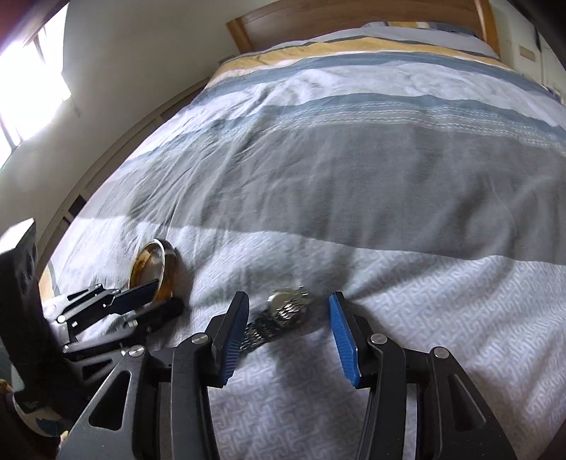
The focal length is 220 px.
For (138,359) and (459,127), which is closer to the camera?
(138,359)

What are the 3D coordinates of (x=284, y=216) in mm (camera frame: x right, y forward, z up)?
(-2, 150, 17)

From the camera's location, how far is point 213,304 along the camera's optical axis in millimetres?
125

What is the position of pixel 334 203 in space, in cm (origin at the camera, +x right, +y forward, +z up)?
(3.2, 14.3, 2.5)

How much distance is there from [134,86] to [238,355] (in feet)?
5.66

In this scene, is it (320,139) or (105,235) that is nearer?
(320,139)

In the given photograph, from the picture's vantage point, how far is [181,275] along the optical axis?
5.94 inches

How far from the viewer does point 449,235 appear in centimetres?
10.2

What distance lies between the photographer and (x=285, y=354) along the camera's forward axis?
0.10 meters

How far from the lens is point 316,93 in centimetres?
31.1

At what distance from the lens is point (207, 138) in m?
0.33

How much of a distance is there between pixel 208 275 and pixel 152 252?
0.290 feet

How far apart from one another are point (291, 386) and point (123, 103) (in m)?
1.67

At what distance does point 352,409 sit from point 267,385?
42 mm

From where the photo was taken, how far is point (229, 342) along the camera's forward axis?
3.07 inches

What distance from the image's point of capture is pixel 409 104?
206 mm

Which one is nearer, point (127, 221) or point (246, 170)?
point (246, 170)

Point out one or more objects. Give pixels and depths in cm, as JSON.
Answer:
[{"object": "steel wristwatch", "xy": [283, 307], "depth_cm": 11.3}]
